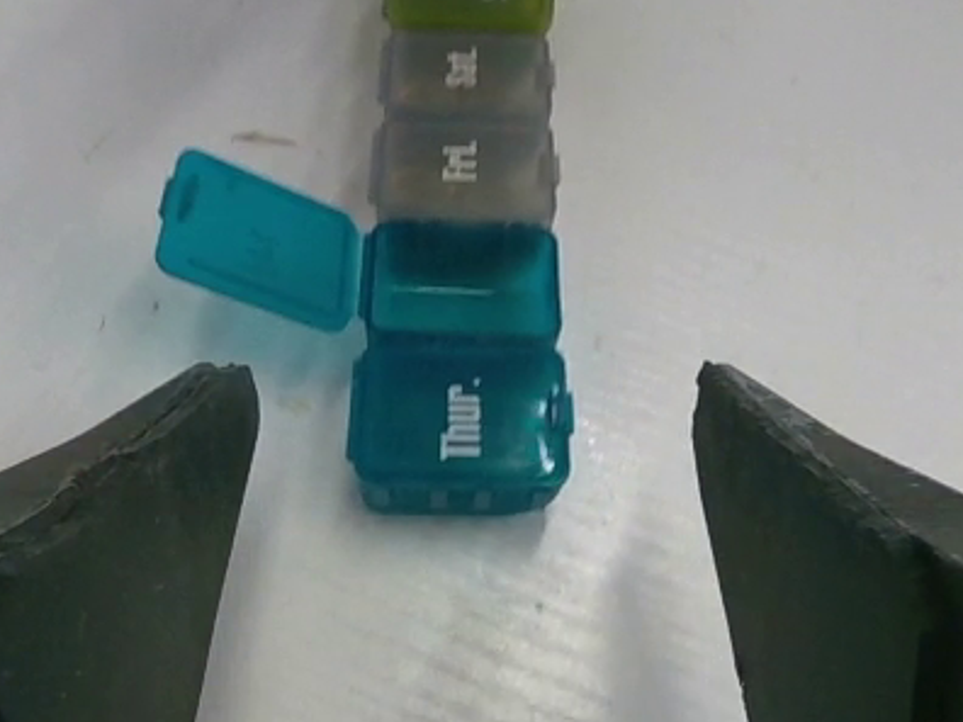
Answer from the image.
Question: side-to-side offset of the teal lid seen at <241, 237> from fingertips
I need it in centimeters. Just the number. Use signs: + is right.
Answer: -4.1

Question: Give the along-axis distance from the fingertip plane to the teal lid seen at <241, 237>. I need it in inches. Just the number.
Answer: 1.3

